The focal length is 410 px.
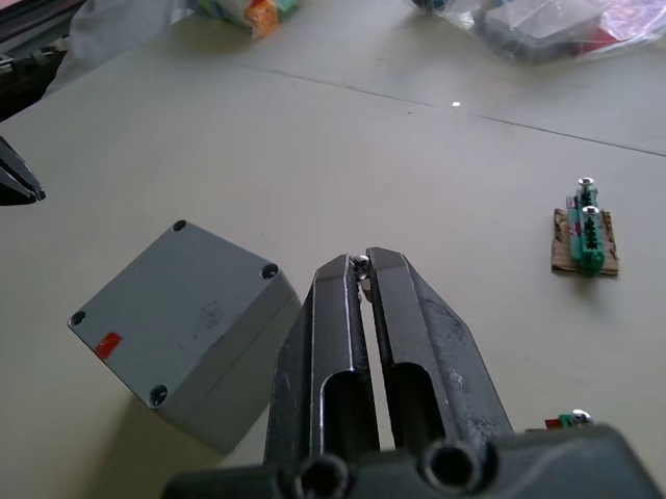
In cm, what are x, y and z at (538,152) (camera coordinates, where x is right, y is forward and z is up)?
(13.2, 26.0, 6.1)

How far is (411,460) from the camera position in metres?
0.055

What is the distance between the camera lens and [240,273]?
0.167m

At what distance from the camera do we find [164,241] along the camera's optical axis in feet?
0.619

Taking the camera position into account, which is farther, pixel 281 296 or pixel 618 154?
pixel 618 154

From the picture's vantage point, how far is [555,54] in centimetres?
32.9

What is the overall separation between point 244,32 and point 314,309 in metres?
0.515

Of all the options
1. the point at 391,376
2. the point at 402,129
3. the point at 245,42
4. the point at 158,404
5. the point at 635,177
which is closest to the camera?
the point at 391,376

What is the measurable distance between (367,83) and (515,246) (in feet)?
0.720

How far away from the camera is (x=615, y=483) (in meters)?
0.043

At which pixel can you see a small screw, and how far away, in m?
(359, 260), 0.096 m

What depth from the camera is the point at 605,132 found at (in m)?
0.262

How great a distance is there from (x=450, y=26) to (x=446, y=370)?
0.435 meters

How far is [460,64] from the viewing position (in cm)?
35.4

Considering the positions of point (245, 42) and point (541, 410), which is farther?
point (245, 42)

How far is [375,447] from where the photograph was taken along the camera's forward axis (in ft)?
0.211

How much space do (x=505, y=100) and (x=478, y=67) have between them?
5.9 cm

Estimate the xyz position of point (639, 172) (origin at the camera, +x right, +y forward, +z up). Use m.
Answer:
(0.178, 0.233, 0.043)
